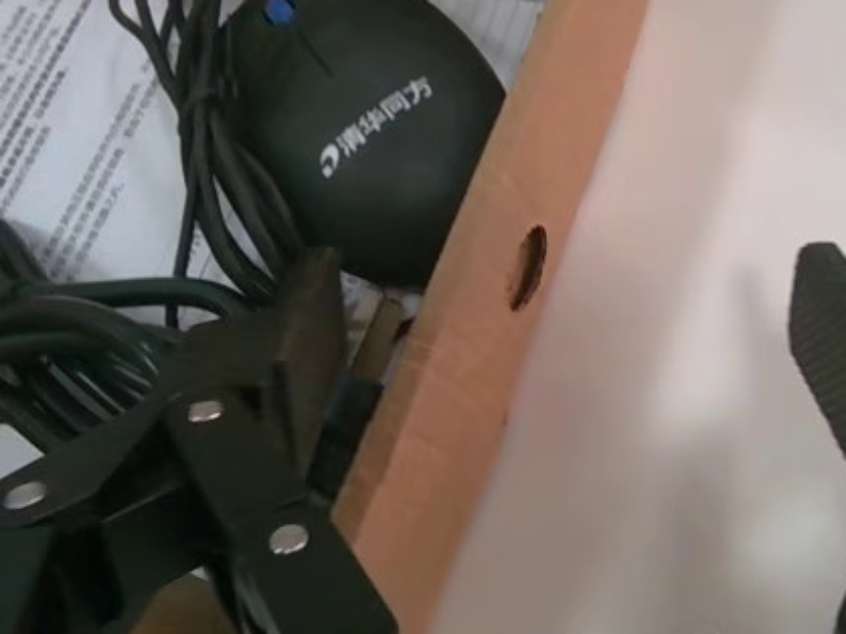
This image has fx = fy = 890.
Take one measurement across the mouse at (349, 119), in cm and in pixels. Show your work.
Physical span ≈ 6.2 cm
Edges: (289, 206), (432, 2)
Span in pixels = √((432 - 289)² + (206 - 2)²) = 249 px
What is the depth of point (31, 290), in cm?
21.5
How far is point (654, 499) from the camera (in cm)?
20.0
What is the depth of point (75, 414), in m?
0.212
